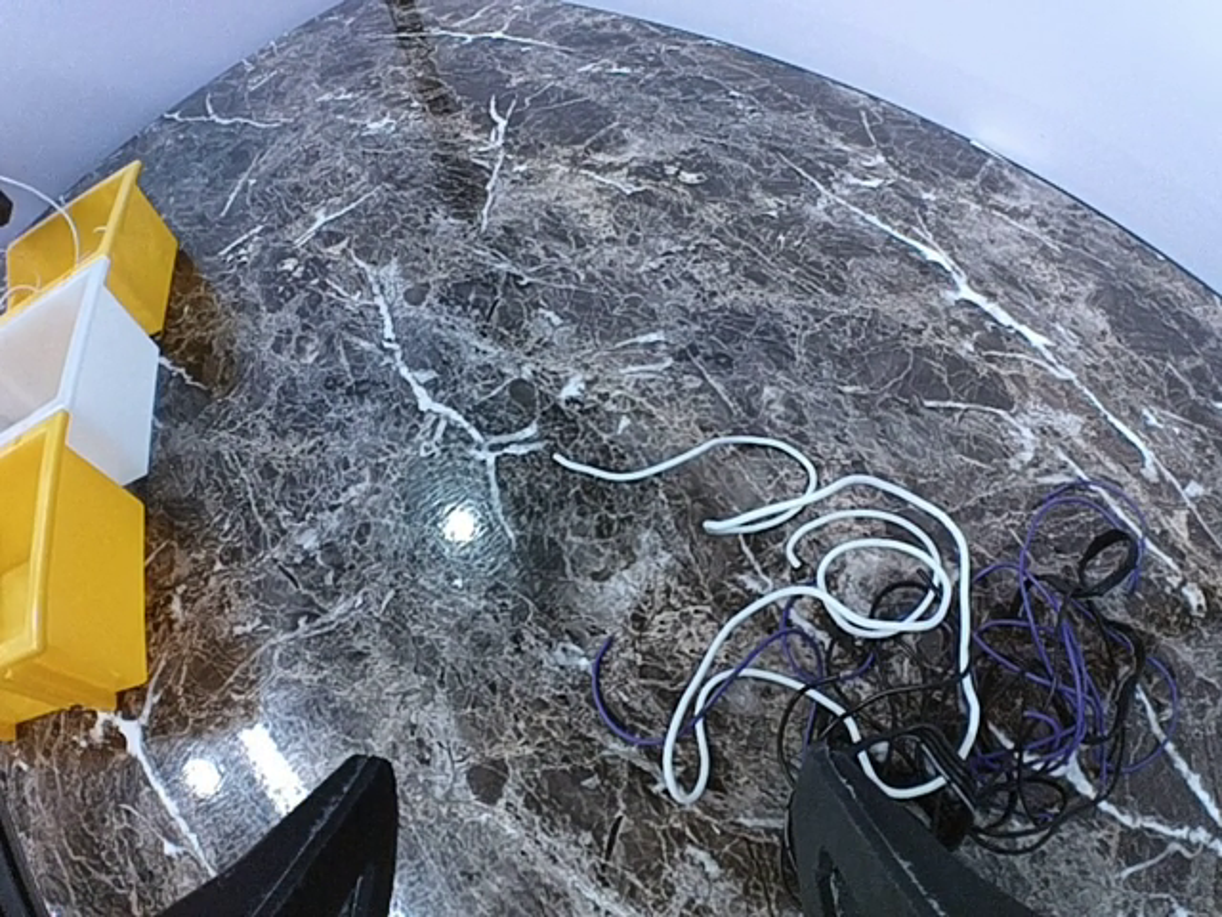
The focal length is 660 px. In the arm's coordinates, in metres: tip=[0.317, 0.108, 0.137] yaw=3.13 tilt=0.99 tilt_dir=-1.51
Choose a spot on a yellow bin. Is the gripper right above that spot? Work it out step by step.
Yellow bin: pixel (69, 524)
Going straight down, the gripper lands at: (637, 803)
Gap right in the image: about -0.240 m
Gap up in the image: about 0.087 m
Image right, in the arm's axes = (cos(yaw), sin(yaw)) = (cos(3.13), sin(3.13)) = (-1.000, 0.012)
Image up, in the arm's axes = (-sin(yaw), cos(yaw)) = (-0.012, -1.000)
Move = gap right * image right + gap up * image up = -0.240 * (-1.000, 0.012) + 0.087 * (-0.012, -1.000) = (0.239, -0.090) m
Target = tip + move = (0.317, 0.108) + (0.239, -0.090) = (0.556, 0.018) m
Distance to move = sqrt(0.239^2 + (-0.090)^2) = 0.255 m
Lined up (within 0.02 m)? 0.255 >= 0.02, so no
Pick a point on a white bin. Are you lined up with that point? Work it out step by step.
White bin: pixel (79, 358)
Going straight down, the gripper lands at: (637, 803)
Gap right in the image: about -0.263 m
Gap up in the image: about 0.171 m
Image right, in the arm's axes = (cos(yaw), sin(yaw)) = (cos(3.13), sin(3.13)) = (-1.000, 0.012)
Image up, in the arm's axes = (-sin(yaw), cos(yaw)) = (-0.012, -1.000)
Move = gap right * image right + gap up * image up = -0.263 * (-1.000, 0.012) + 0.171 * (-0.012, -1.000) = (0.261, -0.174) m
Target = tip + move = (0.317, 0.108) + (0.261, -0.174) = (0.578, -0.066) m
Distance to move = sqrt(0.261^2 + (-0.174)^2) = 0.314 m
Lined up (within 0.02 m)? 0.314 >= 0.02, so no
